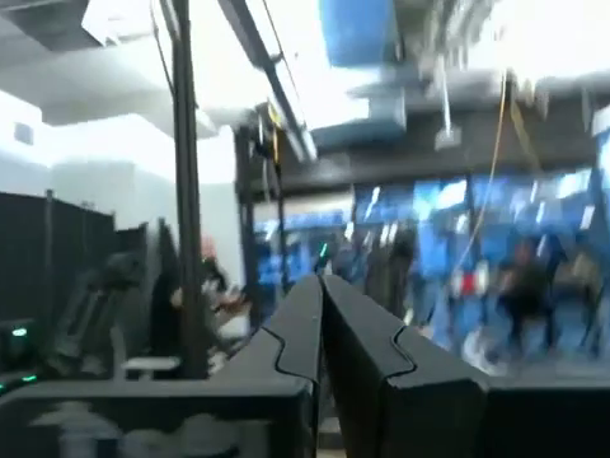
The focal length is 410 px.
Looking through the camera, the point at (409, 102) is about 160.0 in away.
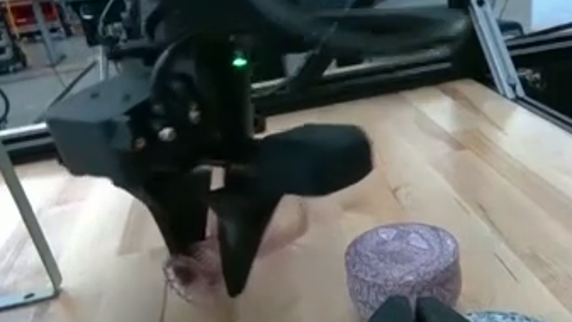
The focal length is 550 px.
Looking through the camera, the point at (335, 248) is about 14.9 in away.
